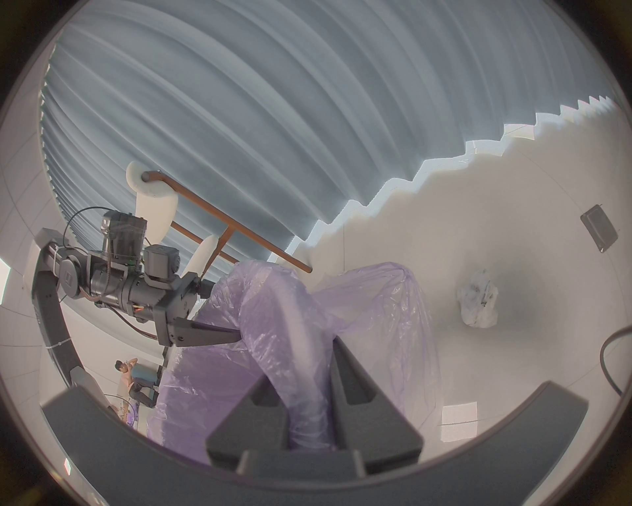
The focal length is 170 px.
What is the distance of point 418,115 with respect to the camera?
43.6 cm

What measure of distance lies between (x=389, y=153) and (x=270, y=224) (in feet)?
2.207

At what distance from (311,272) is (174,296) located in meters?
0.634

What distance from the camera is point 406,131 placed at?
49.0 centimetres

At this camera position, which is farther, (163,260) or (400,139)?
(400,139)

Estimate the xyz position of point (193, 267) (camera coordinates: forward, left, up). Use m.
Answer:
(0.423, 0.349, -0.041)

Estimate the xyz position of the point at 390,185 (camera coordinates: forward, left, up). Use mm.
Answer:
(684, -334, 298)

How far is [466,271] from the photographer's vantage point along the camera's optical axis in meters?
0.335

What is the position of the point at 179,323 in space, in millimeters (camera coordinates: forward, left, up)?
(138, 139, -72)

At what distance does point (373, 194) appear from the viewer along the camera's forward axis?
681 millimetres

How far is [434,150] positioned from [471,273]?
0.494 metres

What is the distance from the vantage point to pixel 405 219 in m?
0.560

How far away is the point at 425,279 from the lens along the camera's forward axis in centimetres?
41.0

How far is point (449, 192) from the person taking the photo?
0.470 metres

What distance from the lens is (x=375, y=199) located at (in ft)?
2.299

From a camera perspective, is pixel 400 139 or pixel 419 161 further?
pixel 419 161

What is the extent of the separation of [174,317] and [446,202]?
71.0 cm

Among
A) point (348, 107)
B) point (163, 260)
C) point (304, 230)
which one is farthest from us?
point (304, 230)

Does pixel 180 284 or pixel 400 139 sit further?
pixel 400 139

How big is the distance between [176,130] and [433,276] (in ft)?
3.445

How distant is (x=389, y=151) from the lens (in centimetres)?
53.6

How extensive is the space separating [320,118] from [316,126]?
0.036 m

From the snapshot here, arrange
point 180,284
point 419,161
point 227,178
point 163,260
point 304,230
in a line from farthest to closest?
point 304,230 > point 227,178 > point 419,161 > point 180,284 > point 163,260
